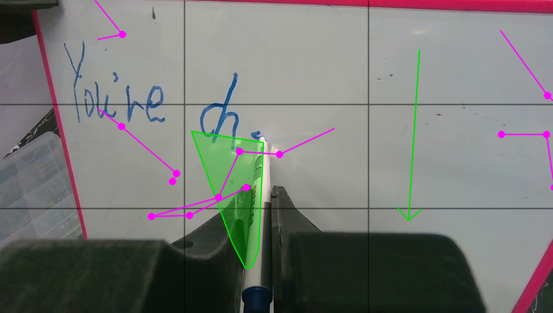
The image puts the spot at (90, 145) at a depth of 28.3 centimeters.
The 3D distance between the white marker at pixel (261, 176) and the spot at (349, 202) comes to 7.2 centimeters.
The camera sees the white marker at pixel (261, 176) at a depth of 15.4 centimeters.
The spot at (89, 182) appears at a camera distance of 30.3 centimeters.
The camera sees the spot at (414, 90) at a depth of 15.5 centimeters.
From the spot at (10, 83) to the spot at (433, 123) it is 71.0 centimeters.
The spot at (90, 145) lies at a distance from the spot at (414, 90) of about 29.5 centimeters.
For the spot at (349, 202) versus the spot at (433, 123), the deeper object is the spot at (349, 202).
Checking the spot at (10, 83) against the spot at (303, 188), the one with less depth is the spot at (303, 188).
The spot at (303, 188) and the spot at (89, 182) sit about 24.4 centimeters from each other.
